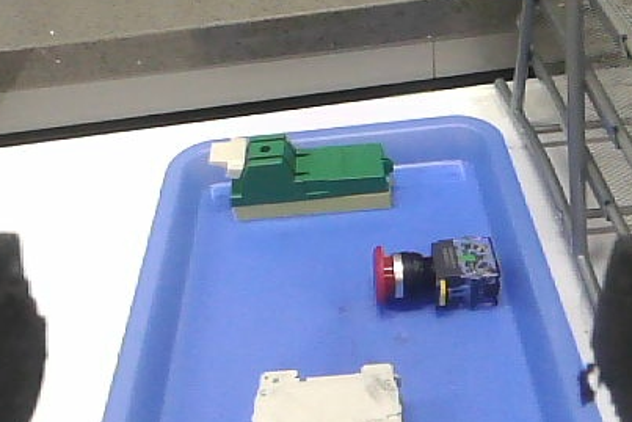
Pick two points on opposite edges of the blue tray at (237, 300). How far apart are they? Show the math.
Actual size ≈ 25.5 cm
Edge pixels: (129, 324), (566, 324)
Size in pixels = 566 − 129 = 437 px
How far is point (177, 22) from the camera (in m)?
0.646
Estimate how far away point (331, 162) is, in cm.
56.6
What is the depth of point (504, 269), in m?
0.496
